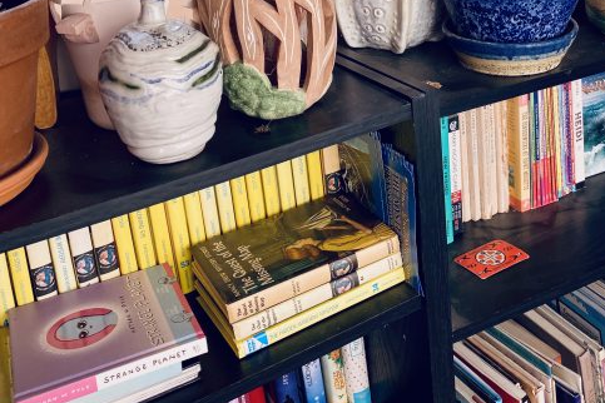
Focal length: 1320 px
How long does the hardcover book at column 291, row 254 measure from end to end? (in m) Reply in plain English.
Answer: 0.18 m.
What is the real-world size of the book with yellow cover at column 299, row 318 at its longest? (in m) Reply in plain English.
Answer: About 0.18 m.
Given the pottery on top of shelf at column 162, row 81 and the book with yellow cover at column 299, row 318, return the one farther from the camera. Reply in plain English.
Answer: It's the book with yellow cover.
